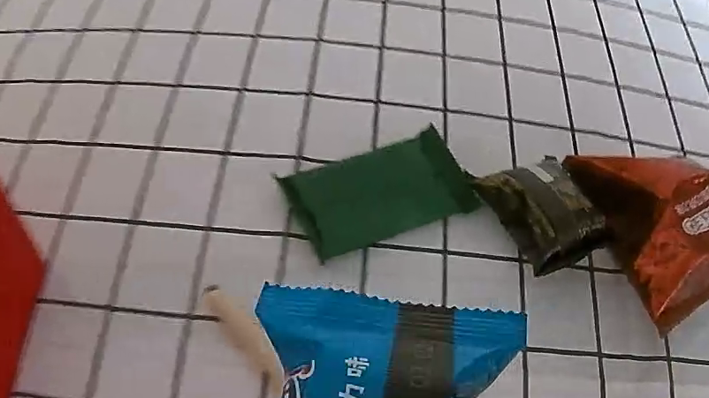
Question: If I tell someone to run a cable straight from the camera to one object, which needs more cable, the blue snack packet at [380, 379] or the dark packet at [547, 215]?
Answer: the dark packet

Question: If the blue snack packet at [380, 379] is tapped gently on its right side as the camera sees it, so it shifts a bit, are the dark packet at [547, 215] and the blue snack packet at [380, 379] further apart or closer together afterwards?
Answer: further apart

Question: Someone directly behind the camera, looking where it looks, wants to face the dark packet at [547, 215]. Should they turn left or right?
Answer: right

